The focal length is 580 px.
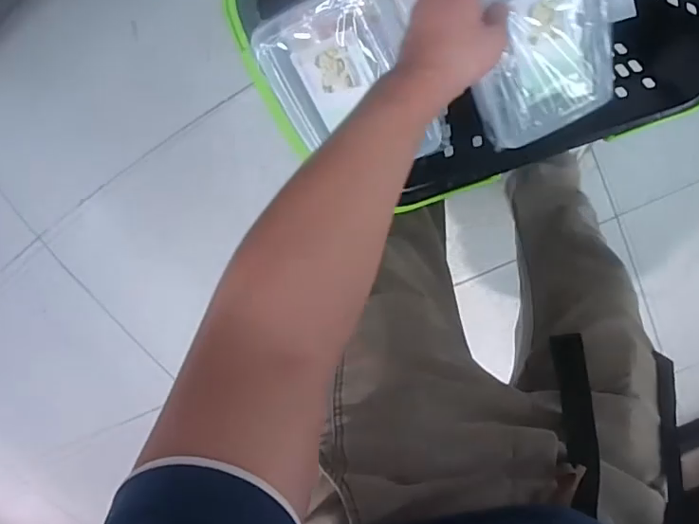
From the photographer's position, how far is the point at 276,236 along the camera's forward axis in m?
0.309

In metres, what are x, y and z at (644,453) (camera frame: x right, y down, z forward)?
(0.271, 0.185, 0.475)

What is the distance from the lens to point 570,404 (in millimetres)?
473

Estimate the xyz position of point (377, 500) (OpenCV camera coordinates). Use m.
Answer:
(0.016, 0.190, 0.438)

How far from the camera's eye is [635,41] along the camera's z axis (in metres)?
0.671

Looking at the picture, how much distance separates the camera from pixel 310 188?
0.325 meters

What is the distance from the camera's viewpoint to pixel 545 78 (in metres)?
0.495

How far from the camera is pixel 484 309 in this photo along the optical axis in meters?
1.220

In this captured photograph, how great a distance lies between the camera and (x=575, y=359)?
50.0 centimetres

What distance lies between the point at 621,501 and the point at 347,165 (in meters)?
0.368

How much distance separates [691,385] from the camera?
149.1cm

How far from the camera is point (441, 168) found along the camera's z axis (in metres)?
0.699

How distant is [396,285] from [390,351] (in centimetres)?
10.1

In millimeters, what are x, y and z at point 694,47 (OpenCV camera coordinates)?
(381, -251, 544)

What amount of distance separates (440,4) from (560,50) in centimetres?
14.8
